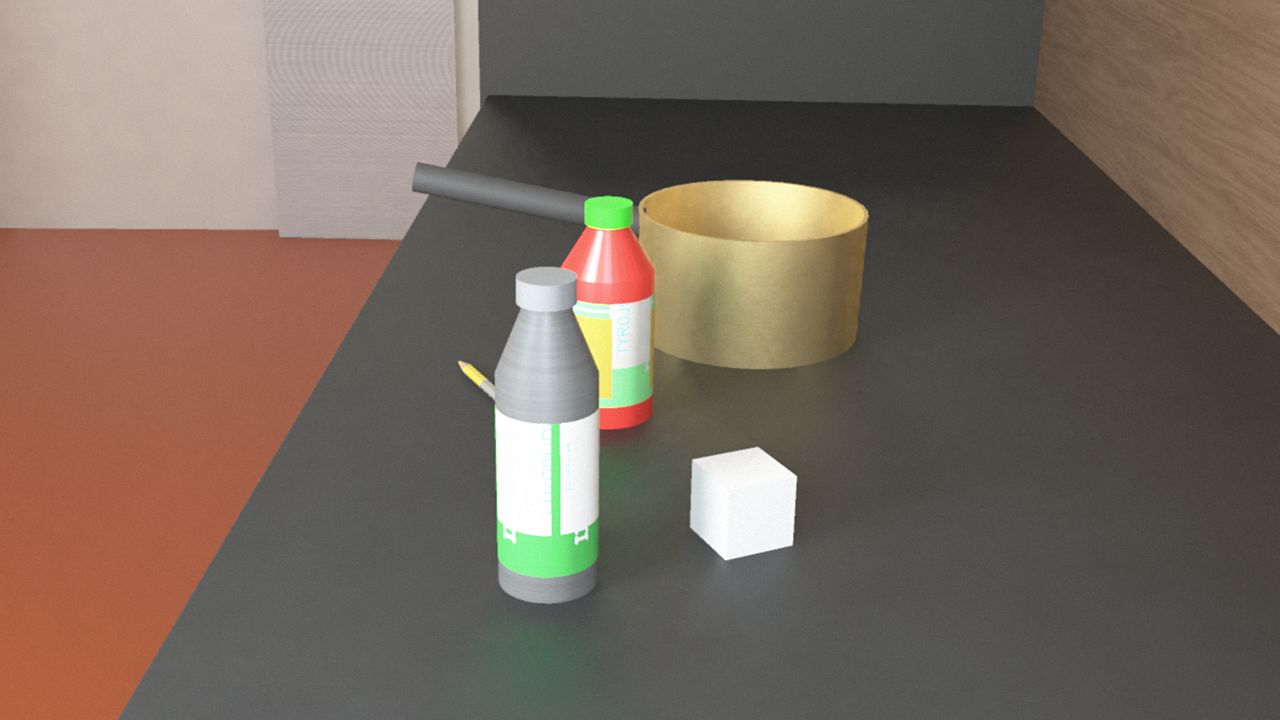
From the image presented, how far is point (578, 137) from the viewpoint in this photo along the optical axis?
5.767ft

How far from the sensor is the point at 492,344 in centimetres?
111.7

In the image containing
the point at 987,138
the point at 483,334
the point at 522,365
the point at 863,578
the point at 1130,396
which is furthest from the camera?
the point at 987,138

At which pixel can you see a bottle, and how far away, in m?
(616, 310), 0.948 m

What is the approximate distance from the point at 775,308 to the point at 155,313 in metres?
2.320

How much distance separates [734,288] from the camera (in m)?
1.058

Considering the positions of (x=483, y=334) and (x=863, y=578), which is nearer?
(x=863, y=578)

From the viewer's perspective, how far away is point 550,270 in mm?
743

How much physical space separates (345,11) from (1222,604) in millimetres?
2960

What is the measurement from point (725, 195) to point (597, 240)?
27.7cm

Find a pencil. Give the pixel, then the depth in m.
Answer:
(478,378), 1.037 m

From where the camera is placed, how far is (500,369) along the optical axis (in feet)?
2.436

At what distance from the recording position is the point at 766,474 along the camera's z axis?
0.819 metres

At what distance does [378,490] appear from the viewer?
887 mm

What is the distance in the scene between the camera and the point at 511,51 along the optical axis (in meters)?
1.961

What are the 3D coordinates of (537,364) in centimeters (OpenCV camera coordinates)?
(-4.9, 0.2, 72.9)

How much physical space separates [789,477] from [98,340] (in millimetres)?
2428

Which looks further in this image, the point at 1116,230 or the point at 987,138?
the point at 987,138

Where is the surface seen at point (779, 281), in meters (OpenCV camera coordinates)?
(0.097, -0.055, 1.055)
